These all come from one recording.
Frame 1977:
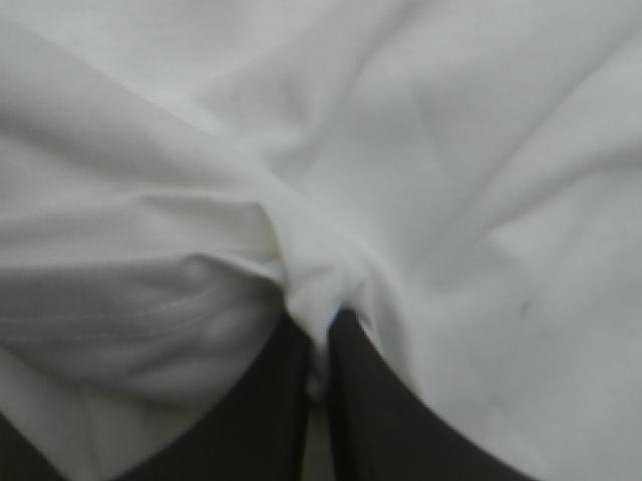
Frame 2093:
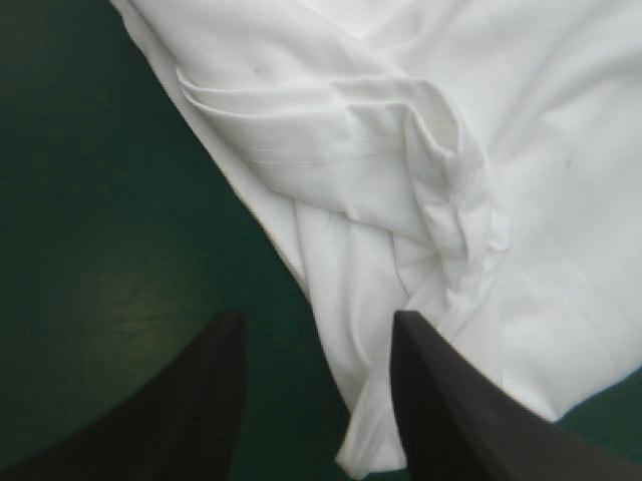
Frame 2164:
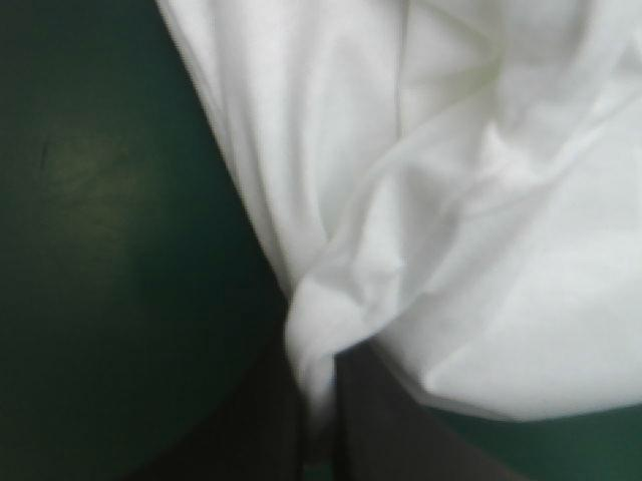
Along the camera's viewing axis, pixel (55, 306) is 11.4 cm out.
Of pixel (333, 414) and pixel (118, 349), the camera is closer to pixel (333, 414).
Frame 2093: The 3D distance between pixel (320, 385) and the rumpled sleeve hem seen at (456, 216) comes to 9.8 cm.
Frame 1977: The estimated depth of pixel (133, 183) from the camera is 11.0 cm.
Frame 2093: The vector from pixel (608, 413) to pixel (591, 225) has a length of 8.3 cm.
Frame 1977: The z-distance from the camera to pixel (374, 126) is 12.6 cm.
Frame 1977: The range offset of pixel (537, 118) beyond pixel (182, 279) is 2.4 cm.
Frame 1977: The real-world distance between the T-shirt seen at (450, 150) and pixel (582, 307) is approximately 5.9 cm.
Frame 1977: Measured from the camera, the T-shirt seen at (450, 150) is 12.8 cm away.
